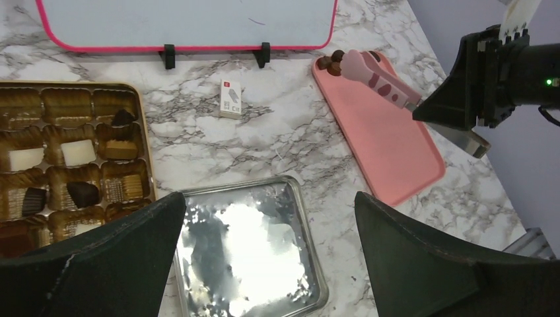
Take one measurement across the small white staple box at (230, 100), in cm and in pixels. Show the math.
Physical size ≈ 5.7 cm
Opposite edges: (230, 118), (232, 81)
Apparent size = √((232 − 230)² + (118 − 81)²) = 37 px
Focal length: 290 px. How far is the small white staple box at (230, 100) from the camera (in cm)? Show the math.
Distance = focal length × physical size / apparent size = 290 × 5.7 / 37 = 44.7 cm
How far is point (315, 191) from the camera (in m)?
0.446
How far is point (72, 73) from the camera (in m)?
0.349
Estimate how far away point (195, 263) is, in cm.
33.5
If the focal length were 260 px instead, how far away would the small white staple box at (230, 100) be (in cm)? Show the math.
Distance = focal length × physical size / apparent size = 260 × 5.7 / 37 = 40.1 cm
